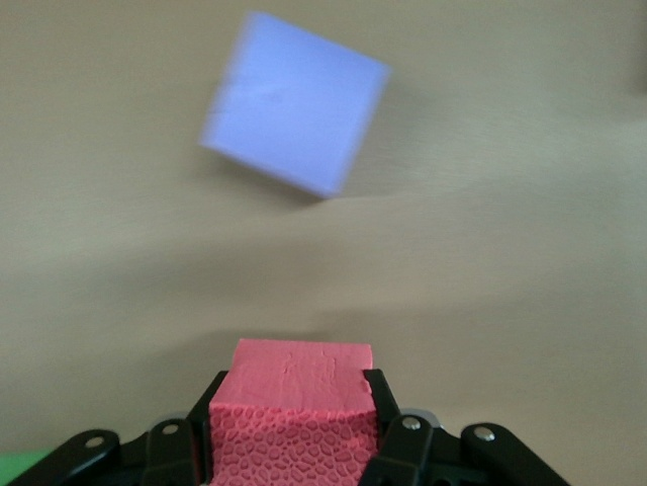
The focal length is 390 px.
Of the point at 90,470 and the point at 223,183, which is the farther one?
the point at 223,183

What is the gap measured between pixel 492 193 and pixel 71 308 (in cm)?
25.7

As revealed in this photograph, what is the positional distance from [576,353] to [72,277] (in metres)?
0.30

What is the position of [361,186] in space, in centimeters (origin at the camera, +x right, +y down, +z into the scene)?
(2.1, -3.3, 22.6)

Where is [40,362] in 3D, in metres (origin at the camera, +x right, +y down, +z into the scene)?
(-0.170, 0.071, 0.231)

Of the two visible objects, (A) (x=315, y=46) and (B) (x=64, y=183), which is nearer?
(A) (x=315, y=46)

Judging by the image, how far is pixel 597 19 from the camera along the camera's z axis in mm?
220

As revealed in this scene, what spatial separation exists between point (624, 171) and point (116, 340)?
316mm

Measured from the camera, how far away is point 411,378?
23.5cm

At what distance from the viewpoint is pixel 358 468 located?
0.405 feet

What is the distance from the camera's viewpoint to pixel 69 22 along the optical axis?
21.8cm

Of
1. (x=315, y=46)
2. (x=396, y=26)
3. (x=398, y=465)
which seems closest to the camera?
(x=398, y=465)

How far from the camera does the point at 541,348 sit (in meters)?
0.23

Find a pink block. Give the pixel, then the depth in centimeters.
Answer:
(293, 400), 12.9 centimeters

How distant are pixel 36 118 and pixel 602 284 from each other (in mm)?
345

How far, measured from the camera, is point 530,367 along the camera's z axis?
235 mm

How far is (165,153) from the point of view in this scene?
0.731 ft

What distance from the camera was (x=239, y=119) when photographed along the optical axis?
0.540 feet
